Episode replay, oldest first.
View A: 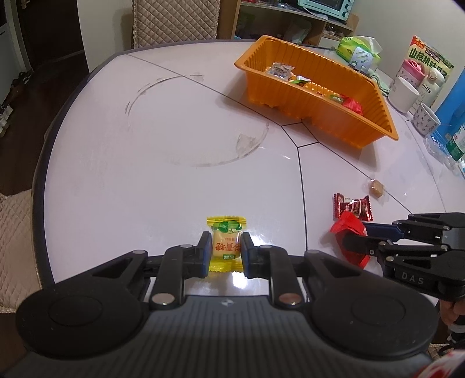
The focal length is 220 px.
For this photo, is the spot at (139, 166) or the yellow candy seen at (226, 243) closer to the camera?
yellow candy seen at (226, 243)
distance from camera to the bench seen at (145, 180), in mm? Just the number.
230
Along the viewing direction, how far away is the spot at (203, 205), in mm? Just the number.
224
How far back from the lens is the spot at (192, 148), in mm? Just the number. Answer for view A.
264
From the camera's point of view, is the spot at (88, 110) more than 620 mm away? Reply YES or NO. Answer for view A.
NO.
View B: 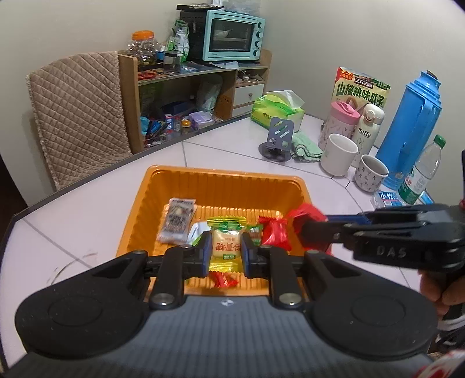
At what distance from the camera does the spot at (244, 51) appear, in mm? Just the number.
1137
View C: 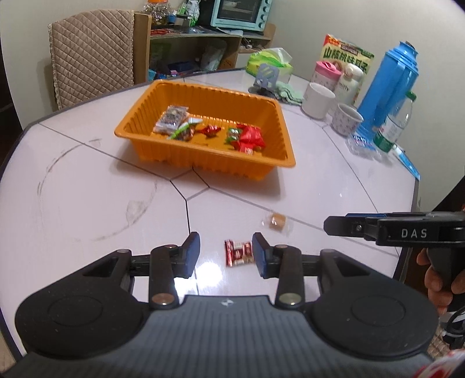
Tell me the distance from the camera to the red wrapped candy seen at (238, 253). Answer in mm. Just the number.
260
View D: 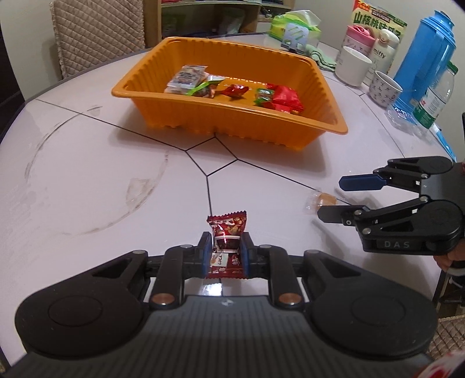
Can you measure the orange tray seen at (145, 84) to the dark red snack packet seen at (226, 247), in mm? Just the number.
238
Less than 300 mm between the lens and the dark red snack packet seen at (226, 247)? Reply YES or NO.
YES.
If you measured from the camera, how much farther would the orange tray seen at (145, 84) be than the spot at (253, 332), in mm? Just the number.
213
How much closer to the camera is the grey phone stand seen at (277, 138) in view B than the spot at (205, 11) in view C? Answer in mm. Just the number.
461
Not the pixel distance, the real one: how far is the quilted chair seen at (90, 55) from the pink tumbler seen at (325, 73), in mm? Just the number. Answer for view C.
1011
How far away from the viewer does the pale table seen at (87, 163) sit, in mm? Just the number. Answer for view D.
226
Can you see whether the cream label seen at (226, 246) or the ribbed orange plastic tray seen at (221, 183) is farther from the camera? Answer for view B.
ribbed orange plastic tray
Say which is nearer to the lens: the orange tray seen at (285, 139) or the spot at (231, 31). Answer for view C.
orange tray seen at (285, 139)
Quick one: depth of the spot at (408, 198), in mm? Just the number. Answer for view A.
277
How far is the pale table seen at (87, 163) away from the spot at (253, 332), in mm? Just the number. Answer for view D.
261
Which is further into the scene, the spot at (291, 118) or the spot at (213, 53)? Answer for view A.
spot at (213, 53)
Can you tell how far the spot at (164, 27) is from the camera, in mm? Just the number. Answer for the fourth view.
1006
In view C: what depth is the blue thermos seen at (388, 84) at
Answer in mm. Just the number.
431
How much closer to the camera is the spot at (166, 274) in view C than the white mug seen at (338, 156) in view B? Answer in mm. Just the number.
390
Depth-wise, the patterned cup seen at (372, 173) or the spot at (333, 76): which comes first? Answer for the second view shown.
patterned cup seen at (372, 173)
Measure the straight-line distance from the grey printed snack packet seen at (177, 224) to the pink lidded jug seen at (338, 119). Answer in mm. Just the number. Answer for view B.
493
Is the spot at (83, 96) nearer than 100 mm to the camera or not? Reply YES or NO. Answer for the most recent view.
NO.
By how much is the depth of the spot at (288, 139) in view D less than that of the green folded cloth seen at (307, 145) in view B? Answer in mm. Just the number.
299
